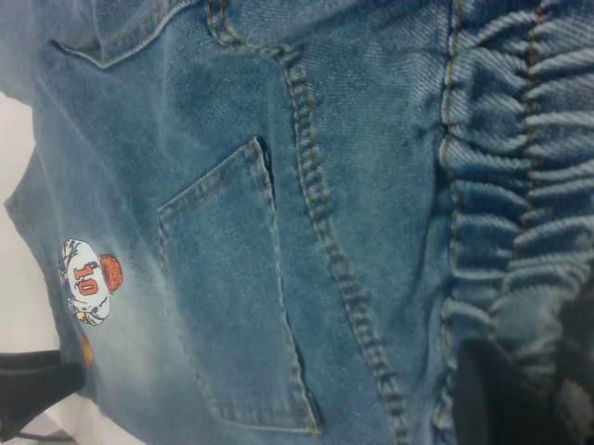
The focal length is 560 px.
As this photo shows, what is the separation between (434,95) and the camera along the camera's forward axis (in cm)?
15.9

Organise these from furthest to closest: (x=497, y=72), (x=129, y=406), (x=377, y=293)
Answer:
(x=129, y=406) → (x=377, y=293) → (x=497, y=72)

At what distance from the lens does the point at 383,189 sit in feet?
0.584

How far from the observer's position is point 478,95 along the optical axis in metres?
0.152

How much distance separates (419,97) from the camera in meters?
0.162

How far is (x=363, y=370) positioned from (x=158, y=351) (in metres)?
0.175

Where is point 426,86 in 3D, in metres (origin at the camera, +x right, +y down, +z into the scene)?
(0.038, -0.040, 0.159)

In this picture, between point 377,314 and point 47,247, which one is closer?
point 377,314

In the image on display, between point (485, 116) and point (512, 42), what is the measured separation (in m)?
0.019

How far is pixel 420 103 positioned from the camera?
0.162m

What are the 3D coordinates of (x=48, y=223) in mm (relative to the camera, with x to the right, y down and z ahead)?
(-197, -3, 460)

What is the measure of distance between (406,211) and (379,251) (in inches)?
0.70

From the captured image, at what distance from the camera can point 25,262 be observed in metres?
0.570

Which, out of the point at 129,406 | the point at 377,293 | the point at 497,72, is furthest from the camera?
the point at 129,406

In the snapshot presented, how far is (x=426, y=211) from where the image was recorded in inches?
6.64

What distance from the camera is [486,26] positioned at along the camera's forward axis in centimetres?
14.8

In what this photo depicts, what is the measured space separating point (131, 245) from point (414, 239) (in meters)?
0.207

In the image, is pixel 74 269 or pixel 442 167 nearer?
pixel 442 167

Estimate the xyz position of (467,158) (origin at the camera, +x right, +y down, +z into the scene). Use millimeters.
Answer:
(48, -19, 155)

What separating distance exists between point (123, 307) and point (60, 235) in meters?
0.102

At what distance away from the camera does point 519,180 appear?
0.150 meters

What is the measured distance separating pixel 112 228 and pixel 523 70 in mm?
264

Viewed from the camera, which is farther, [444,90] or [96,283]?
[96,283]
